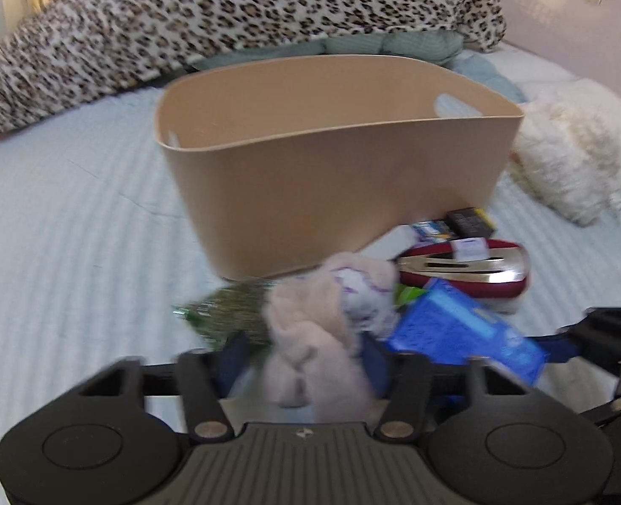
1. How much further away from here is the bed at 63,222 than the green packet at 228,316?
7.9 centimetres
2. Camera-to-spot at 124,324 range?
19.5 centimetres
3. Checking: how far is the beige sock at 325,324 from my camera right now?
13.4 centimetres
